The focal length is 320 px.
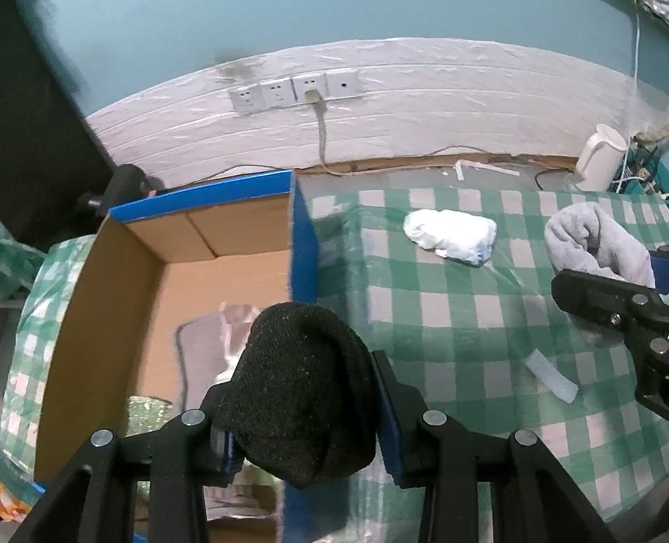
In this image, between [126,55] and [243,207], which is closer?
[243,207]

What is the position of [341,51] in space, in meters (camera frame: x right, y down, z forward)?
(0.027, -0.536, 0.636)

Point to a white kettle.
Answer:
[601, 164]

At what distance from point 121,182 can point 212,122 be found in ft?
1.128

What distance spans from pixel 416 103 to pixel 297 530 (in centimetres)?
90.9

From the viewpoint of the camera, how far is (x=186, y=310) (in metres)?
0.334

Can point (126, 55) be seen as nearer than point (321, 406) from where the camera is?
No

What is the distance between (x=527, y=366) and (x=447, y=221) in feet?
0.542

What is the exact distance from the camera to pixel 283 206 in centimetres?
29.4

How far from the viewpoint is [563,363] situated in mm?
256

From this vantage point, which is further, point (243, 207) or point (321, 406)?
point (243, 207)

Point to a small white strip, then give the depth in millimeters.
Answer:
(550, 377), 243 millimeters

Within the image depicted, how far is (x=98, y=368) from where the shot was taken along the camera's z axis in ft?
0.815

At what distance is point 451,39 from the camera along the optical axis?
1.922 ft

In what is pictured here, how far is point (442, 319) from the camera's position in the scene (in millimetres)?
289

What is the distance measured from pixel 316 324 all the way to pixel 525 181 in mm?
1046

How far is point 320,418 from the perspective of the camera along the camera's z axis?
81mm

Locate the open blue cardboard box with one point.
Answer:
(303,249)

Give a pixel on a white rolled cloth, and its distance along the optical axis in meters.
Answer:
[450, 236], 0.292 meters

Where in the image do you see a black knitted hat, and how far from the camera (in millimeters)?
(300, 393), 78 millimeters

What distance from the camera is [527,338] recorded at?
0.276 meters

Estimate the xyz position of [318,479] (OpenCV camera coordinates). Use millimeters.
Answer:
(-4, 64, 82)
